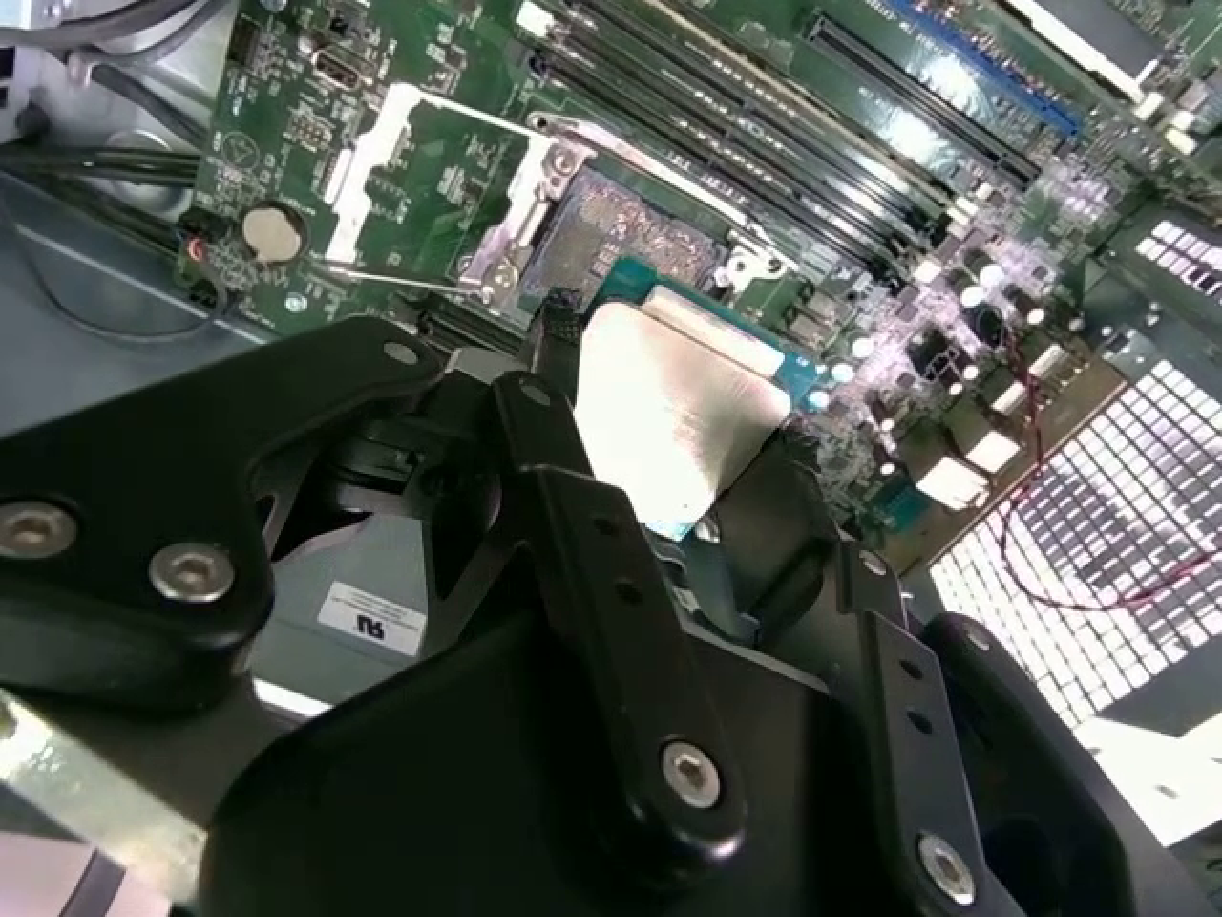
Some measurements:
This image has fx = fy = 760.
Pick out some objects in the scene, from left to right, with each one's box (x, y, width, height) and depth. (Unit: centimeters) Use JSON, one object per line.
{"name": "black cable", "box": [0, 193, 233, 151], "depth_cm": 28.0}
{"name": "black cable", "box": [0, 145, 200, 25], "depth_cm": 26.1}
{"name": "black cable", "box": [6, 166, 191, 23], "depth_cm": 26.9}
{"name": "black cable", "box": [21, 172, 160, 90], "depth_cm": 28.4}
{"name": "black cable", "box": [53, 52, 155, 95], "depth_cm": 25.6}
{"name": "green motherboard", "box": [195, 0, 1027, 527], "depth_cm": 25.3}
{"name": "black RAM slot", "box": [806, 17, 235, 174], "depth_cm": 22.7}
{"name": "red wire", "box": [999, 338, 223, 275], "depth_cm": 21.0}
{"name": "perforated metal grille", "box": [1136, 220, 86, 82], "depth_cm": 23.6}

